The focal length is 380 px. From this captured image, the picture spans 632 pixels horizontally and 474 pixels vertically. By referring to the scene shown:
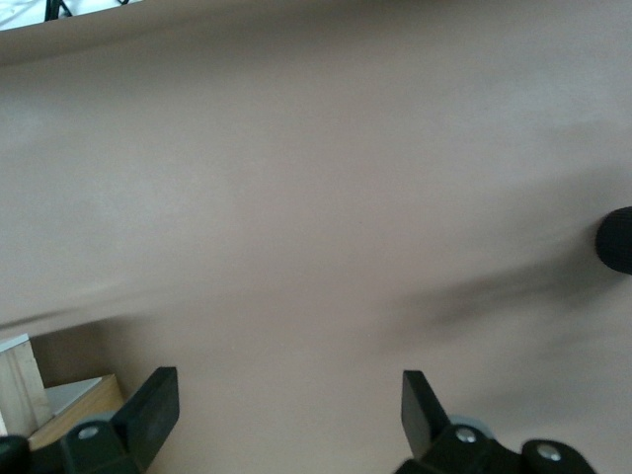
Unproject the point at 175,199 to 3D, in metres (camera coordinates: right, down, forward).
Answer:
(-0.211, -0.057, 0.562)

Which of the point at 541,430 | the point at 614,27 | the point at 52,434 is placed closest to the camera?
the point at 52,434

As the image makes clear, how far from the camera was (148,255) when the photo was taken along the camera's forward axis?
0.57 metres

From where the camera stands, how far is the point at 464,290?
564mm

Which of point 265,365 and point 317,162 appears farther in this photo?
point 265,365

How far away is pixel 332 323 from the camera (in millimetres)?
576

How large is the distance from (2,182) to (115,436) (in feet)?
2.09

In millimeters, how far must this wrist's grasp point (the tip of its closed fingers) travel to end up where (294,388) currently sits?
460

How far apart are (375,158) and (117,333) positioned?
0.47 metres

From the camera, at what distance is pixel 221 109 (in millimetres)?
545

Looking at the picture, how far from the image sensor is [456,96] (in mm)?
532

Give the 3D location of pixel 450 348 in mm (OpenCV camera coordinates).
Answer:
(199, 165, 574)

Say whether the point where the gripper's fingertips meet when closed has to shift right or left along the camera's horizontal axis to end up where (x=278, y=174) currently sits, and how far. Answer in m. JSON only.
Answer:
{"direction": "left", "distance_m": 0.046}

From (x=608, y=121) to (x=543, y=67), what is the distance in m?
0.12

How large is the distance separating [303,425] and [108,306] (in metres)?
0.35

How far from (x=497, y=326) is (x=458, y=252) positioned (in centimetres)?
12.8

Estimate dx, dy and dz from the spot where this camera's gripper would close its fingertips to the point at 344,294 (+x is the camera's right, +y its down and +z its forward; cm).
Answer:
(4.9, 2.4, 40.6)

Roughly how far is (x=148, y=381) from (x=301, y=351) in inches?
18.25

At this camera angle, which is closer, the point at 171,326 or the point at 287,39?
the point at 287,39

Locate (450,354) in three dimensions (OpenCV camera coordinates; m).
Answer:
(0.200, 0.174, 0.575)

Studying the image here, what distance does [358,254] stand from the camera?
0.56 meters

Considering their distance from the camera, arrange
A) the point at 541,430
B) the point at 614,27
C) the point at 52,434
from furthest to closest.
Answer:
the point at 541,430
the point at 614,27
the point at 52,434

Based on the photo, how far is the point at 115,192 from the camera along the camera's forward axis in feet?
1.85

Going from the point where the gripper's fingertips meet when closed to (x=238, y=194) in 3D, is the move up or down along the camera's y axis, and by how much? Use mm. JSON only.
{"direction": "up", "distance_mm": 125}

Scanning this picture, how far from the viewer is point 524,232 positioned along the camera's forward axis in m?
0.55

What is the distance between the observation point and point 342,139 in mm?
544
